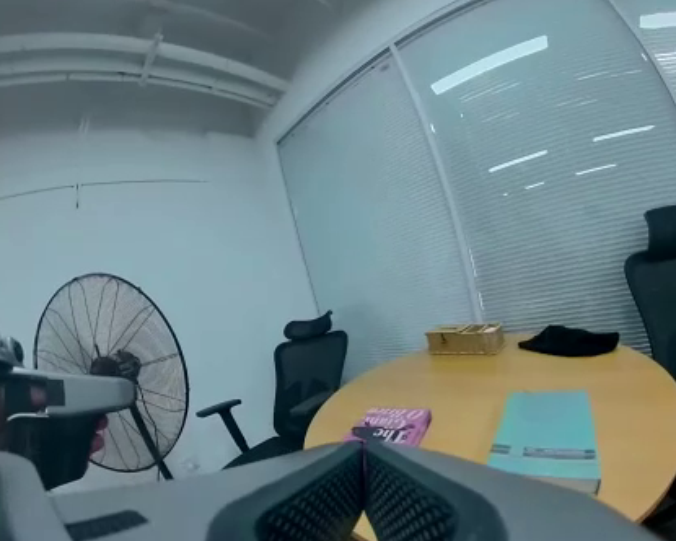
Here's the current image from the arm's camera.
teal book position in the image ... [548, 434]
